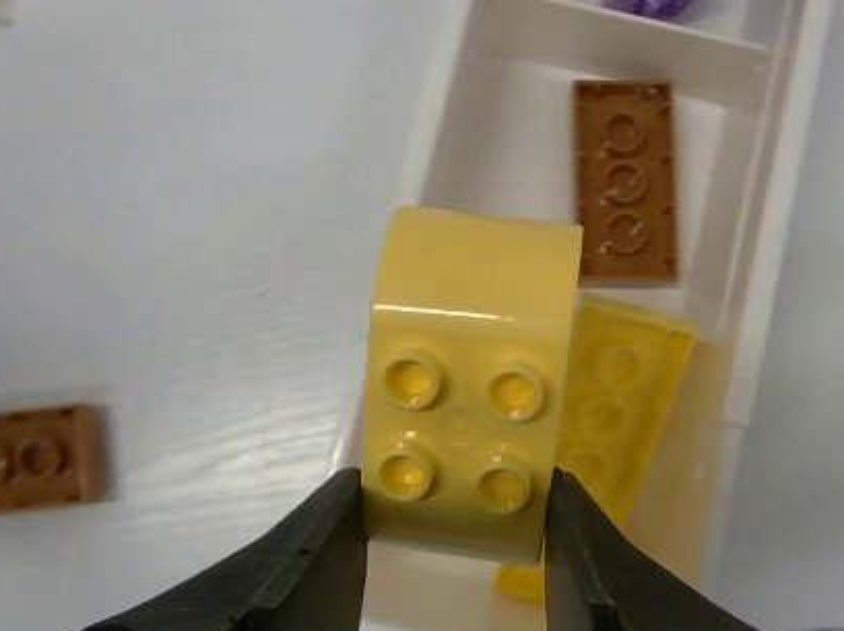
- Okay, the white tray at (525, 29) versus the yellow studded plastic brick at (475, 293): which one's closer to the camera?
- The yellow studded plastic brick
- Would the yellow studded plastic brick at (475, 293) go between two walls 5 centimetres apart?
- Yes
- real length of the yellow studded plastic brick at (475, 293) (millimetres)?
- 54 millimetres
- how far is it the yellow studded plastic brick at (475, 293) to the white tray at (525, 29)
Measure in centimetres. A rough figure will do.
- 17 centimetres
